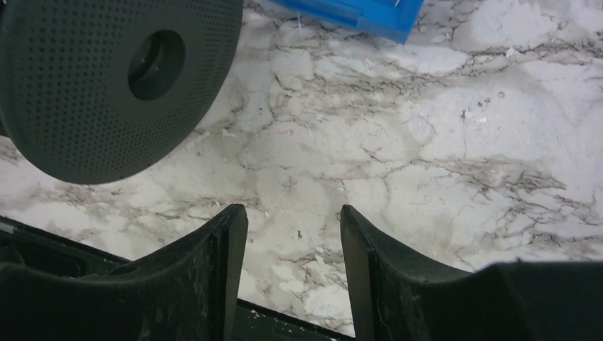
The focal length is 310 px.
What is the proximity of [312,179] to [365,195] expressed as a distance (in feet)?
0.180

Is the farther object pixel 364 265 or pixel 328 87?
pixel 328 87

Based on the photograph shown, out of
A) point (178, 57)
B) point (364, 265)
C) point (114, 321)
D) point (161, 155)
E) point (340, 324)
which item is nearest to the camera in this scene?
point (114, 321)

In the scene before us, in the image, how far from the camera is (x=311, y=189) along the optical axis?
316mm

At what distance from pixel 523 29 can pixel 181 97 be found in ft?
0.993

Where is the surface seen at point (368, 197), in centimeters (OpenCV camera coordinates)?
(6.5, 2.5, 30.6)

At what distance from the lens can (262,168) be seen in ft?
1.056

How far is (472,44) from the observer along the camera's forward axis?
0.274 m

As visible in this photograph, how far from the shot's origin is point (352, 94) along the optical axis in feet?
0.976

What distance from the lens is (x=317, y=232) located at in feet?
1.049

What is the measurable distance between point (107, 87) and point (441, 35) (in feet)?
0.890

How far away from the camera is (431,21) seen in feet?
0.912

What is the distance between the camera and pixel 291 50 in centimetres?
30.3

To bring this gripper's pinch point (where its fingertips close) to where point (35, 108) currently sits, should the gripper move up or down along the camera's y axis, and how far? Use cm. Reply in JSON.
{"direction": "up", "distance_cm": 5.1}

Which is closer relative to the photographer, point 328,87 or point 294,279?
point 328,87

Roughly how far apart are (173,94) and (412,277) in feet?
0.808

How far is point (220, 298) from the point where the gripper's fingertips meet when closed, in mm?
56

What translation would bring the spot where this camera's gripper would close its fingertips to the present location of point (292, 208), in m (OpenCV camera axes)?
(-0.006, 0.019, 0.172)

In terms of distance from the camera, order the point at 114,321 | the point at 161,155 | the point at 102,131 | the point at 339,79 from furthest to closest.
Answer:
the point at 339,79 > the point at 161,155 > the point at 102,131 > the point at 114,321

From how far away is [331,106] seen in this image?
30.2cm

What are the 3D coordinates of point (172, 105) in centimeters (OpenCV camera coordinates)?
(-11.0, -5.6, 25.9)

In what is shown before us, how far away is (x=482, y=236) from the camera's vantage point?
11.48 inches

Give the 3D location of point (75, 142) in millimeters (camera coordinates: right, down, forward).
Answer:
(-139, -18, 186)

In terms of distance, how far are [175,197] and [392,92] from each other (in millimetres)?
255

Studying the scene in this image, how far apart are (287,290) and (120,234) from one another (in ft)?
0.686

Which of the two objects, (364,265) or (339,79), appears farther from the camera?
(339,79)

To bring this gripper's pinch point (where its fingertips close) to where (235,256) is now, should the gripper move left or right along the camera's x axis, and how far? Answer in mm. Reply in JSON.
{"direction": "left", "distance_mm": 22}
